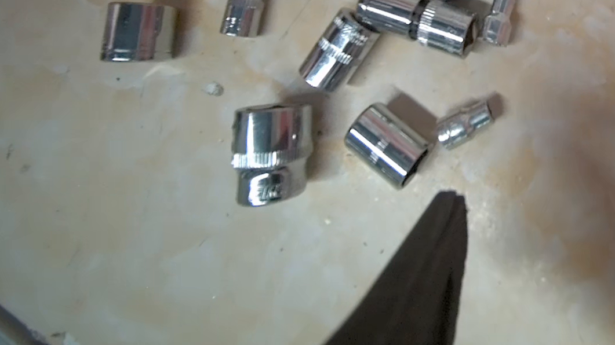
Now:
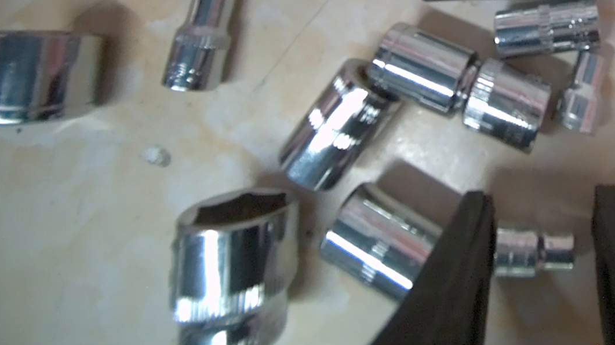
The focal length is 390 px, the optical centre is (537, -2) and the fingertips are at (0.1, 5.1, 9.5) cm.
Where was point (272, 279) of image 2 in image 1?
[296, 148]
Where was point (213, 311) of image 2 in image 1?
[259, 161]
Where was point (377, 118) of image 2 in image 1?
[363, 43]
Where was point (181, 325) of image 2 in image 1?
[239, 171]
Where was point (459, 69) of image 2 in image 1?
[413, 6]
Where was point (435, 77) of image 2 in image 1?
[398, 11]
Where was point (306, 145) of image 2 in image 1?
[318, 60]
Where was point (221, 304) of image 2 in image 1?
[265, 157]
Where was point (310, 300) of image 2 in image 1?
[321, 179]
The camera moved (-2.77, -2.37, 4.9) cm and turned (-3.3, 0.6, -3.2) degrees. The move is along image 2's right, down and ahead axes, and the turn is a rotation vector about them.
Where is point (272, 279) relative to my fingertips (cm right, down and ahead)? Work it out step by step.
In image 1: (296, 148)
Lens distortion: small
Corrected for the turn = (296, 148) rotated by (3.3, -0.6, 3.2) degrees = (288, 110)
Shift in y = 110 - 279 = -169 px
Pixels from centre = 110 - (-2) = 112 px
Depth = (focal length * move down - pixels from centre * move ahead) / shift = (390 * (-2.37) - 112 * 4.9) / (-169) = (-924.3 - 548.8) / (-169) = -1473.1 / (-169) = 8.7 cm
Right of the camera ≈ -5.9 cm
Down from the camera ≈ 5.9 cm
Offset = (right, down, depth) - fingertips = (-5.9, 5.9, 8.7) - (0.1, 5.1, 9.5) = (-6.0, 0.8, -0.8) cm
Would the fingertips close on that exact spot? no
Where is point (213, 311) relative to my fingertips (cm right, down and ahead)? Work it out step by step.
In image 1: (259, 161)
Lens distortion: small
Corrected for the turn = (259, 161) rotated by (3.3, -0.6, 3.2) degrees = (251, 121)
Shift in y = 121 - 311 = -190 px
Pixels from centre = 121 - (-2) = 123 px
Depth = (focal length * move down - pixels from centre * move ahead) / shift = (390 * (-2.37) - 123 * 4.9) / (-190) = (-924.3 - 602.7) / (-190) = -1527 / (-190) = 8.0 cm
Right of the camera ≈ -6.7 cm
Down from the camera ≈ 6.0 cm
Offset = (right, down, depth) - fingertips = (-6.7, 6.0, 8.0) - (0.1, 5.1, 9.5) = (-6.8, 0.9, -1.5) cm
Would the fingertips close on that exact spot? no
